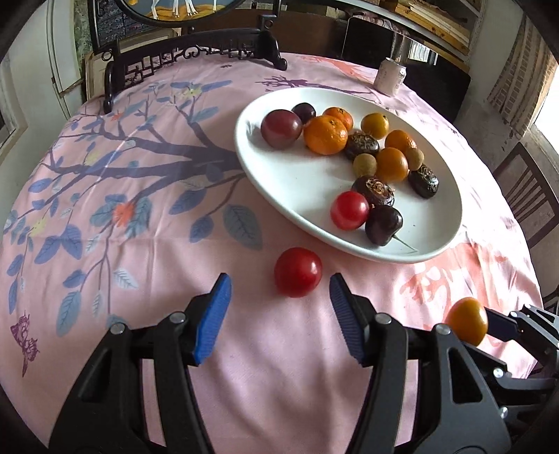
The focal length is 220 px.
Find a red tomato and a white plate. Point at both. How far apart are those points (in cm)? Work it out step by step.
Red tomato: at (297, 270), depth ≈ 12.1 cm
White plate: at (299, 182), depth ≈ 18.6 cm
Difference across the image ≈ 6.3 cm
Depth difference = 18.6 - 12.1 = 6.5 cm
Total distance = sqrt(difference across the image^2 + depth difference^2) = sqrt(6.3^2 + 6.5^2) = 9.1 cm
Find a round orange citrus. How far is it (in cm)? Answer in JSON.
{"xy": [398, 139], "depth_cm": 20.3}
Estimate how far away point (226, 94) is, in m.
0.274
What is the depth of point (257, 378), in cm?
10.5
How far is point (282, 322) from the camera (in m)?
0.127
